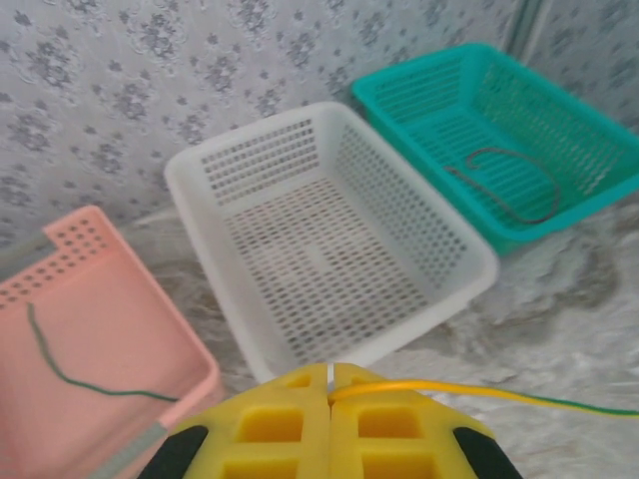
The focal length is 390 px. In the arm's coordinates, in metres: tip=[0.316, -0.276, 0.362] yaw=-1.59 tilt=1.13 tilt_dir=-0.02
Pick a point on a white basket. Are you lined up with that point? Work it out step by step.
White basket: at (335, 256)
Spot straight below the gripper: below the image
Error right in the image: about 0.009 m
Error up in the image: about 0.280 m
Image right, in the arm's axes = (cos(yaw), sin(yaw)) = (cos(-1.59), sin(-1.59)) = (-0.019, -1.000)
Image up, in the arm's axes = (-sin(yaw), cos(yaw)) = (1.000, -0.019)
Move = error right * image right + error up * image up = 0.009 * (-0.019, -1.000) + 0.280 * (1.000, -0.019) = (0.280, -0.014) m
Goal = tip + move = (0.316, -0.276) + (0.280, -0.014) = (0.596, -0.290) m
Length of the move = sqrt(0.280^2 + (-0.014)^2) = 0.280 m
Lined up (within 0.02 m)? 0.280 >= 0.02, so no
